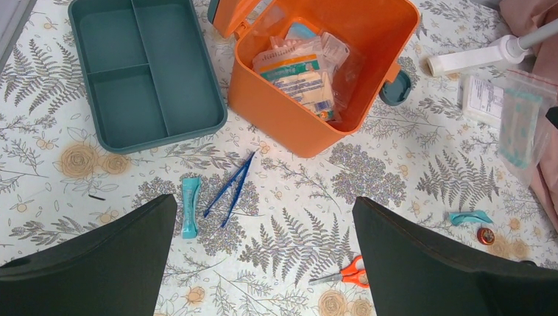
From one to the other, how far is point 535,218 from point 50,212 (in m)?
0.709

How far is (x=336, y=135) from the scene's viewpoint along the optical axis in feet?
1.103

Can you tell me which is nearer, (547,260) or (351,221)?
(351,221)

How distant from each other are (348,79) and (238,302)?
1.129 ft

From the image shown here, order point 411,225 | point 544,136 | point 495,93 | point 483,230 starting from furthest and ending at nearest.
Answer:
point 495,93 > point 483,230 > point 544,136 > point 411,225

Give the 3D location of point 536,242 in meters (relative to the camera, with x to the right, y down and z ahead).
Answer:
(0.416, 0.137, 0.516)

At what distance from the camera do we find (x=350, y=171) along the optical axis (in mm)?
462

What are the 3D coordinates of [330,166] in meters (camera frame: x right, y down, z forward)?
(0.074, 0.013, 0.456)

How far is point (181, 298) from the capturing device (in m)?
0.363

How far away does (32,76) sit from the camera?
1.257 feet

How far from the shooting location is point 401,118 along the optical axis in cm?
51.0

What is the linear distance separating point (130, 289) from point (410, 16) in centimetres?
43.9

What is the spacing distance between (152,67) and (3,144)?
196mm

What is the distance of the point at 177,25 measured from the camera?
0.449 m

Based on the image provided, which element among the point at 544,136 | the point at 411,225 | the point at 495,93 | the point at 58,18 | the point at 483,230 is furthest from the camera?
the point at 495,93

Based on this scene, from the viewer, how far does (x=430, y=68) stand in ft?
1.747

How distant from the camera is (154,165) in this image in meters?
0.394

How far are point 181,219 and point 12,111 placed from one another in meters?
0.239

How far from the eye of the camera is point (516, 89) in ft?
1.223

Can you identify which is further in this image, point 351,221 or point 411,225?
point 351,221

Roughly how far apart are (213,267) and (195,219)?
2.45 inches

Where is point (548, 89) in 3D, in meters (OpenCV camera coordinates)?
(0.293, -0.074, 0.350)

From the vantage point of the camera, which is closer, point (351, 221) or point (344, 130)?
point (344, 130)
